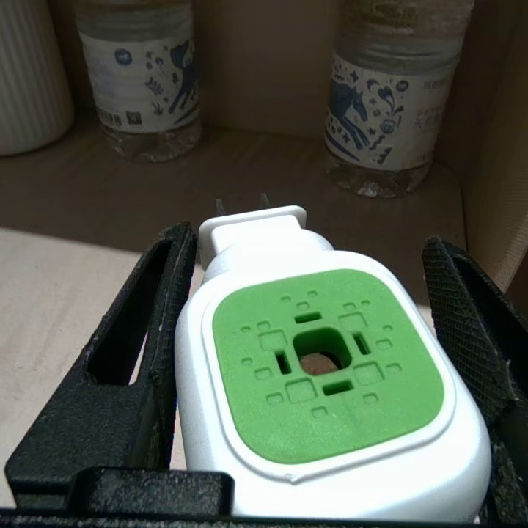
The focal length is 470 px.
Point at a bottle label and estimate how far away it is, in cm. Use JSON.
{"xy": [141, 72], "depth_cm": 28.5}
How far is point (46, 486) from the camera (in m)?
0.06
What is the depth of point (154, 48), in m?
0.28
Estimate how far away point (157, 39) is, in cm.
27.8
